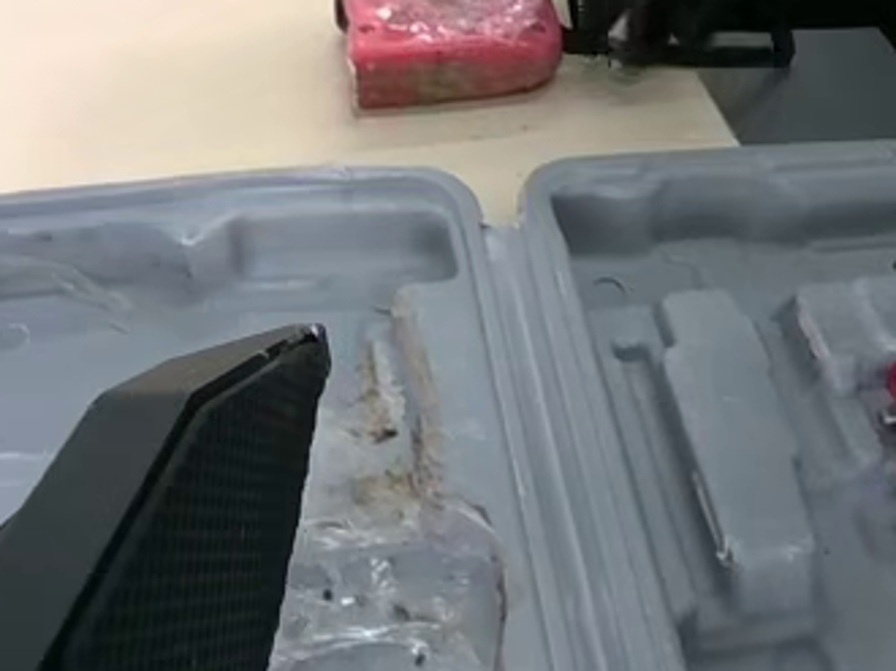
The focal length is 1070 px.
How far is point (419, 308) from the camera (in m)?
0.208
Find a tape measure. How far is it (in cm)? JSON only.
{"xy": [454, 20], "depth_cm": 29.2}
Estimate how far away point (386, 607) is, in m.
0.177
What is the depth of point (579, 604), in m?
0.167
